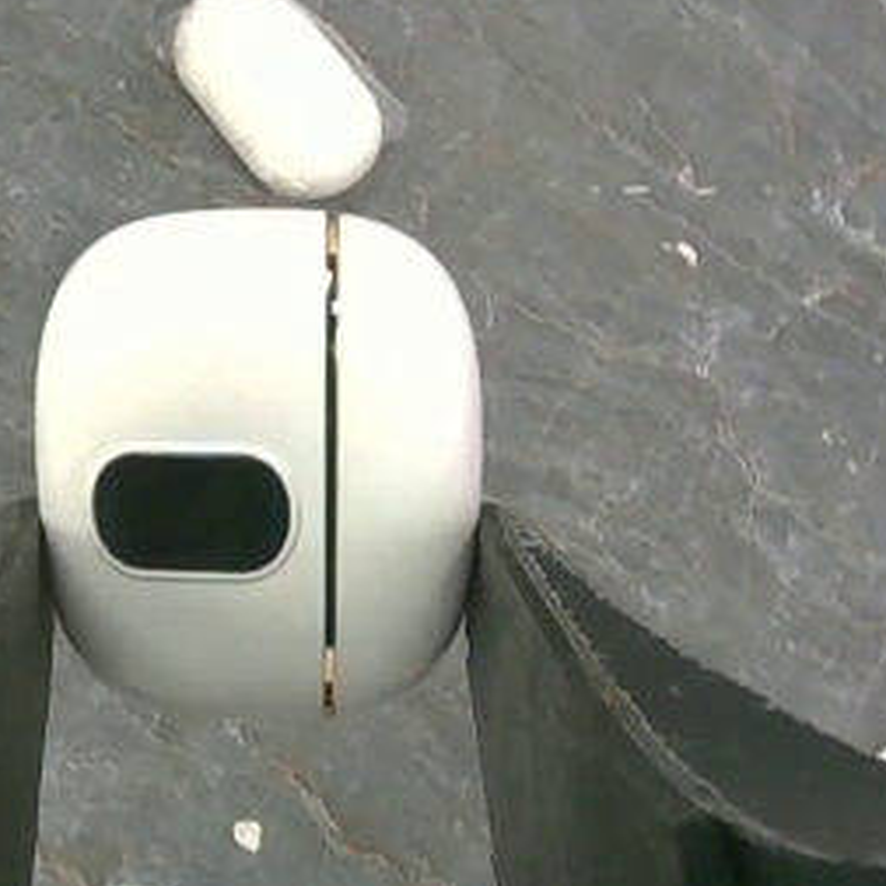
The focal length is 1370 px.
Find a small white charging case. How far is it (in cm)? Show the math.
Location: (257, 386)
Edges: (259, 211), (259, 709)
Apparent size = 709 - 211 = 498 px
Real size ≈ 5.0 cm
Depth = focal length · real size / apparent size = 1370 · 5.0 / 498 = 13.8 cm
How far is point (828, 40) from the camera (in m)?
0.435
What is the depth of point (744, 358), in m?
0.383
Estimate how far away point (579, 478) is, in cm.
36.0
